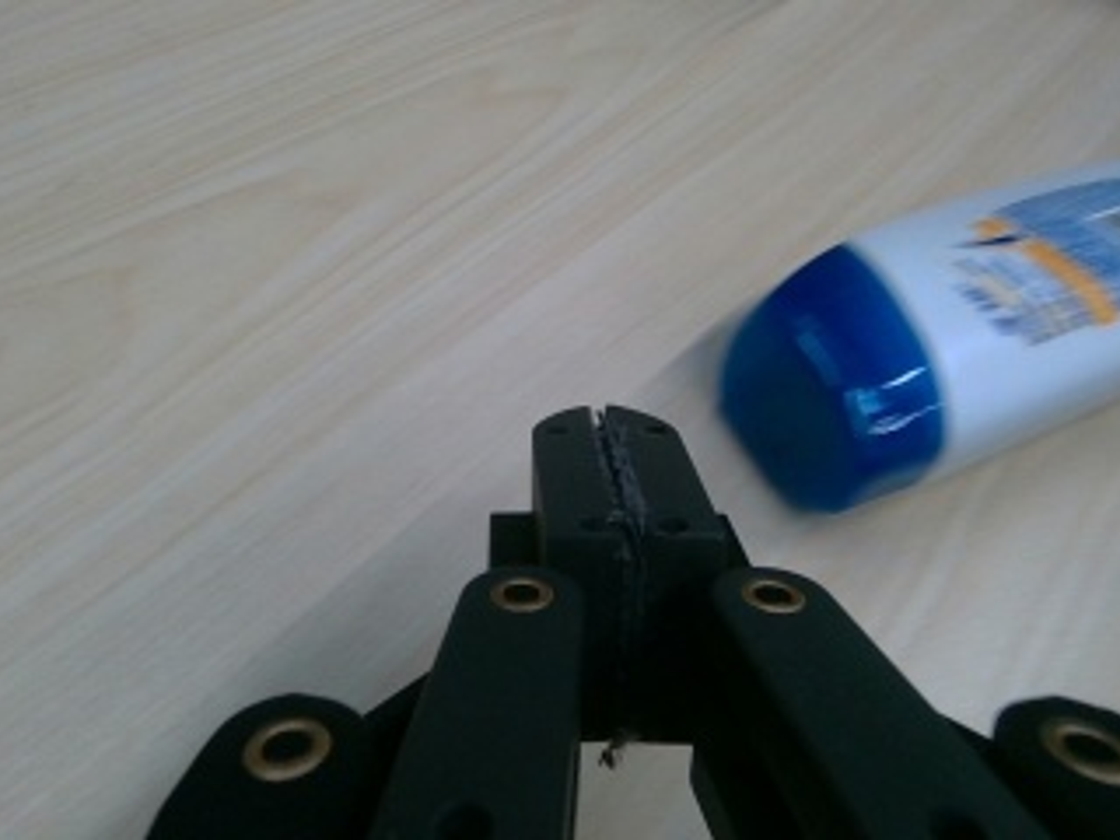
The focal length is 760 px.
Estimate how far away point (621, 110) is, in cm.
22.9
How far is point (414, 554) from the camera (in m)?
0.145
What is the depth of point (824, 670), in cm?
6.1
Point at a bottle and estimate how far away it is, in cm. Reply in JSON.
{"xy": [999, 323], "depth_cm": 14.6}
